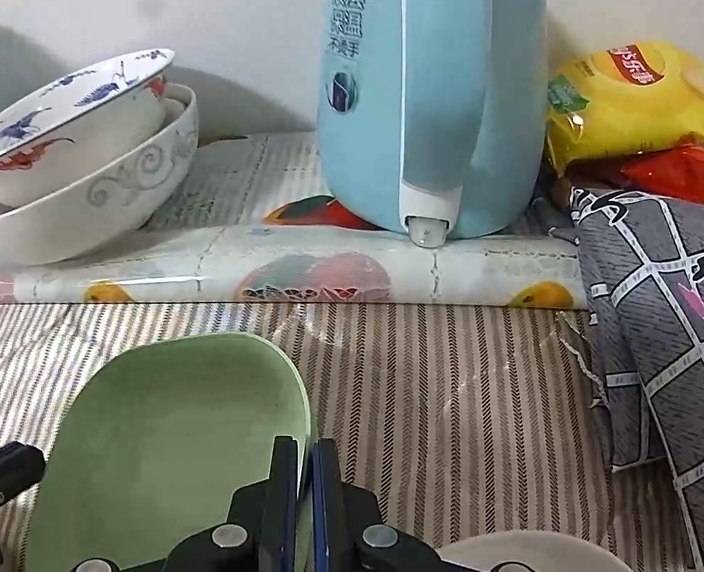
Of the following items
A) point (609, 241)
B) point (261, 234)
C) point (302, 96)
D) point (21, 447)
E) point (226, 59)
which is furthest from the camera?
point (302, 96)

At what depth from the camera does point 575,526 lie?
6.10 inches

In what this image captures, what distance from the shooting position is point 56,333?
0.23m

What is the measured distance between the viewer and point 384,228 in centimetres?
25.7

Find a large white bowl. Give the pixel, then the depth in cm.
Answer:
(113, 206), 21.6 cm

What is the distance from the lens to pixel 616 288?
0.17 m

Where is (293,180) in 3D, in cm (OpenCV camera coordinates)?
(-4.2, -7.8, 31.2)

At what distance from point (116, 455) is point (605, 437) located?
23.4 centimetres

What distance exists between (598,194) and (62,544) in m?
0.30

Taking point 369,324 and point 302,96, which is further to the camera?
point 302,96

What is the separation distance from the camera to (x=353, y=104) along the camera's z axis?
215 millimetres

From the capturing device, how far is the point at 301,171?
320mm

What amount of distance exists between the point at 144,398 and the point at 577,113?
305 mm

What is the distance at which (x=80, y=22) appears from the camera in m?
0.27

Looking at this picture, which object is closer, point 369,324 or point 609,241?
point 609,241

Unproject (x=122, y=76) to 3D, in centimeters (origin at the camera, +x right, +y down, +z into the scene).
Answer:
(-18.5, -18.4, 29.8)

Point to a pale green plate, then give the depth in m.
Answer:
(169, 460), 0.166 m

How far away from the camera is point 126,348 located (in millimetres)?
221

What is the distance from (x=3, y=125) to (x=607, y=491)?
0.48 m

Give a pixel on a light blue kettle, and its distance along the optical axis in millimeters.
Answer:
(430, 72), 133 millimeters
